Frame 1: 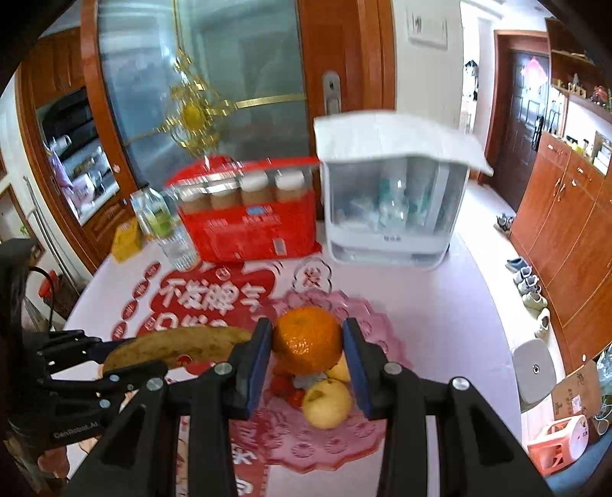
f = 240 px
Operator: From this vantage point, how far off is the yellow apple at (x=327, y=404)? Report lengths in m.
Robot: 0.252 meters.
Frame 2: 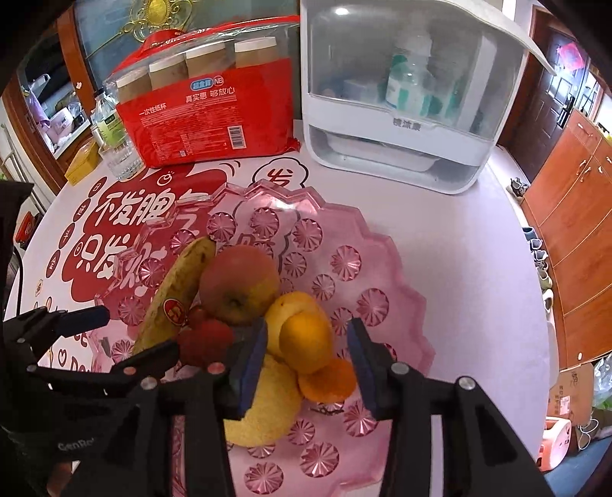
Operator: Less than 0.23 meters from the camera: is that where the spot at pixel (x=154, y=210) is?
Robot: No.
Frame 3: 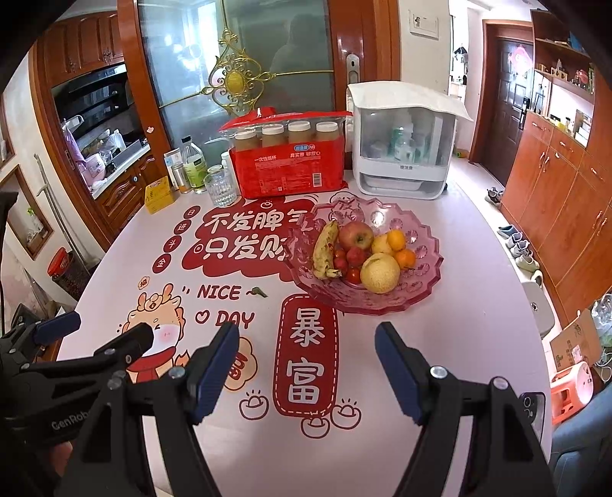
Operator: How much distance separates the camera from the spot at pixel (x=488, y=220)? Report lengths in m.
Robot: 1.582 meters.
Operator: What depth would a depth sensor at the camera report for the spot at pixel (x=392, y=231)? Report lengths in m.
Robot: 0.382 meters.
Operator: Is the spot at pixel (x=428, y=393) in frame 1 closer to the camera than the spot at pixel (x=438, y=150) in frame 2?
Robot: Yes.
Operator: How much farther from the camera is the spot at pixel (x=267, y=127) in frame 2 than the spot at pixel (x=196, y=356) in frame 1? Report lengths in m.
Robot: 0.123 meters.
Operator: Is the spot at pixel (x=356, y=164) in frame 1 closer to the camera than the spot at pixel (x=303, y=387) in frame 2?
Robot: No.
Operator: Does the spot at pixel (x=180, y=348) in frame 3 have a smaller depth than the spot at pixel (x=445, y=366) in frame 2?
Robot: No.
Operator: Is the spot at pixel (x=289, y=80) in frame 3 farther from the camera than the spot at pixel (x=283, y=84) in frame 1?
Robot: Yes.
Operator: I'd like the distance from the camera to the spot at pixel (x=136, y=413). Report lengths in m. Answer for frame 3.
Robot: 0.064 meters.
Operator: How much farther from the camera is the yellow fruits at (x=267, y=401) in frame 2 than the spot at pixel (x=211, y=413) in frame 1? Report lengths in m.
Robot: 0.066 meters.
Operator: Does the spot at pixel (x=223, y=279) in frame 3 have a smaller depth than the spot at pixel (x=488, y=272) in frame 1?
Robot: Yes.
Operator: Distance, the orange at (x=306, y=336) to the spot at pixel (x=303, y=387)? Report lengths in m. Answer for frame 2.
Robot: 0.042 meters.
